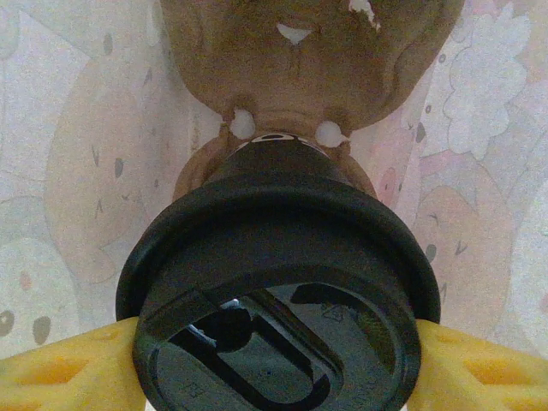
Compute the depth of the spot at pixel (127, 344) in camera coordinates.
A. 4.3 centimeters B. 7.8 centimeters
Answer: B. 7.8 centimeters
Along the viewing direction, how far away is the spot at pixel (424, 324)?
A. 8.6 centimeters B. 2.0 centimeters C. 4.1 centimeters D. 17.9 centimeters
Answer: A. 8.6 centimeters
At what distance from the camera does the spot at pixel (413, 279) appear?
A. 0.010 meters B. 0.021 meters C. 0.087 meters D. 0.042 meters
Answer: C. 0.087 meters
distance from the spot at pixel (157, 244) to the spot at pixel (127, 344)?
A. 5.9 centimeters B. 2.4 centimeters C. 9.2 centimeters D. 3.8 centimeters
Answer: B. 2.4 centimeters
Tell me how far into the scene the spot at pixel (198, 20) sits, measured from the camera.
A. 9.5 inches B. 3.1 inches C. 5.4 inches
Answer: C. 5.4 inches
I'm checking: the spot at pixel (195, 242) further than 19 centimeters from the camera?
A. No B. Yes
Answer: A. No
